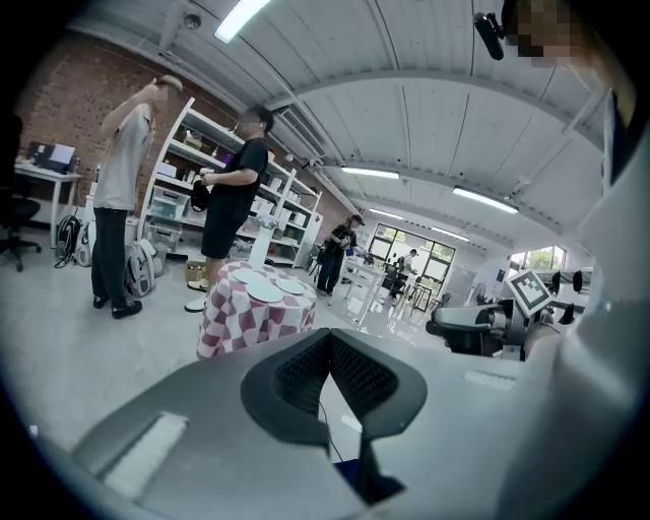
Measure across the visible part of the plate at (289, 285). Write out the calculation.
Actual size: about 15.5 cm
Edges: (275, 282), (304, 290)
Size in pixels = sqrt((304 - 275)^2 + (290 - 282)^2) = 30 px
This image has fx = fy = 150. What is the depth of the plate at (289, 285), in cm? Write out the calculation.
Distance from the camera = focal length * actual size / size in pixels = 150 * 15.5 / 30 = 77.5 cm
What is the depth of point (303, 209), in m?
3.243
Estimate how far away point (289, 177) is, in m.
2.596
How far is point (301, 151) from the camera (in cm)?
293.7
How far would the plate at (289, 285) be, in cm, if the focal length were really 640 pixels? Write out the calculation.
Distance from the camera = focal length * actual size / size in pixels = 640 * 15.5 / 30 = 330.7 cm
